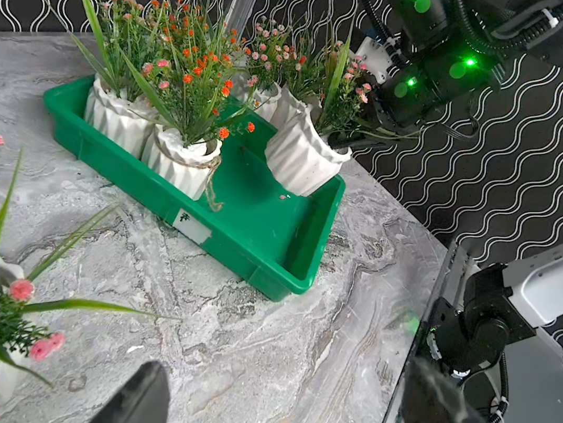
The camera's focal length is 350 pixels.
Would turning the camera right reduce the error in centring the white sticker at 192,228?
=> No.
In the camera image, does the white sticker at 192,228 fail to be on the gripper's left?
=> No.
